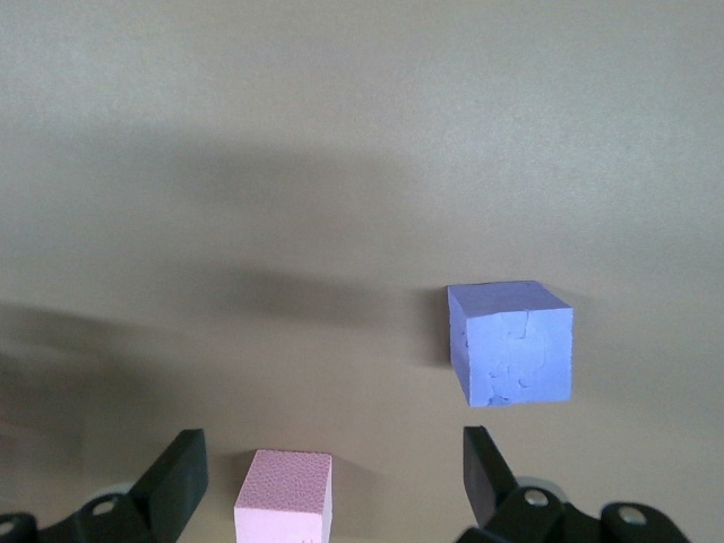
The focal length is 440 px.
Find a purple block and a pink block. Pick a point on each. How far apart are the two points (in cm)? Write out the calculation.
Purple block: at (509, 345), depth ≈ 25.3 cm
Pink block: at (283, 498), depth ≈ 29.8 cm
Offset in the image plane ≈ 17.9 cm
Depth offset = 29.8 - 25.3 = 4.5 cm
Total distance = sqrt(offset in the image plane^2 + depth offset^2) = sqrt(17.9^2 + 4.5^2) = 18.5 cm
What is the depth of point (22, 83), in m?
0.281
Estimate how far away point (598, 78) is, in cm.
26.4
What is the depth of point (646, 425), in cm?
32.3
